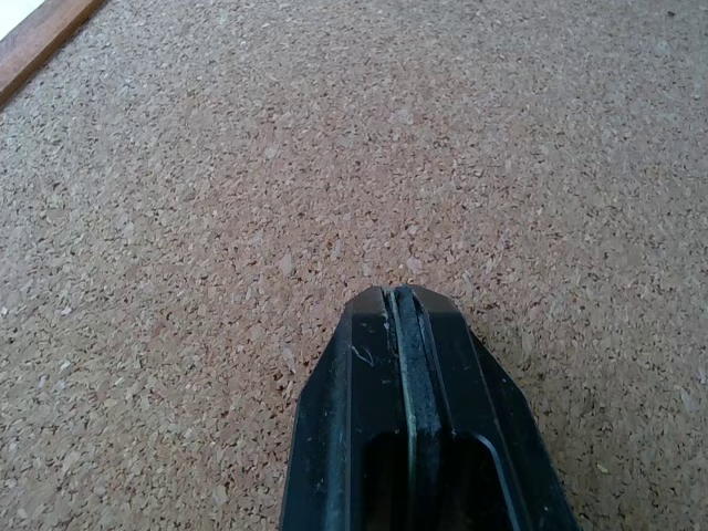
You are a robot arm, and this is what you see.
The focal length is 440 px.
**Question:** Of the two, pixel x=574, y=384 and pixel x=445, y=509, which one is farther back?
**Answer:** Pixel x=574, y=384

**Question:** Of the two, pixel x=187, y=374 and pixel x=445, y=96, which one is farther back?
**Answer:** Pixel x=445, y=96

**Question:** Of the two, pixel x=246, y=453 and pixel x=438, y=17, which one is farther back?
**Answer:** Pixel x=438, y=17

